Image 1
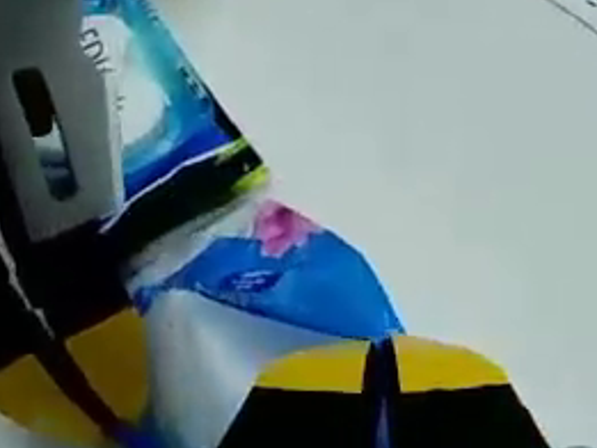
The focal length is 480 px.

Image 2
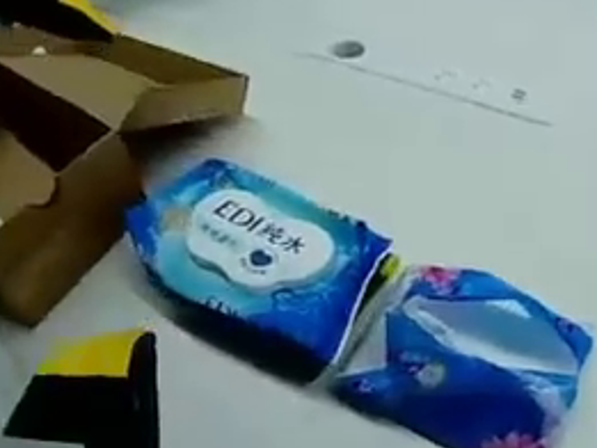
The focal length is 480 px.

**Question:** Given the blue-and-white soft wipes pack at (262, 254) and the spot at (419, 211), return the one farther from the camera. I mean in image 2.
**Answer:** the spot at (419, 211)

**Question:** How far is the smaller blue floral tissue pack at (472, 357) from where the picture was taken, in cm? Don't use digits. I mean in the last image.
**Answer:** twenty-three centimetres

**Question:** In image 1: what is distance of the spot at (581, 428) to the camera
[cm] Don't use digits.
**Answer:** sixteen centimetres

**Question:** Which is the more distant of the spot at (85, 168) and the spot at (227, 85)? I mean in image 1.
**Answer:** the spot at (227, 85)

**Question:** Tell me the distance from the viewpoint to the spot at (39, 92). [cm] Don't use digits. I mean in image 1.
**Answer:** nine centimetres

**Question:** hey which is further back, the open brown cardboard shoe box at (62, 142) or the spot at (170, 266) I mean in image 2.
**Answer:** the open brown cardboard shoe box at (62, 142)

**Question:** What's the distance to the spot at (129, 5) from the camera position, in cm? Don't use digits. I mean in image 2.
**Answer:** seventy-three centimetres

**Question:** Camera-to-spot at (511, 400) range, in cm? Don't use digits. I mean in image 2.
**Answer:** twenty-two centimetres

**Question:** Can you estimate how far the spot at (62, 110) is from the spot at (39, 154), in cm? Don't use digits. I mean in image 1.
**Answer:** one centimetre

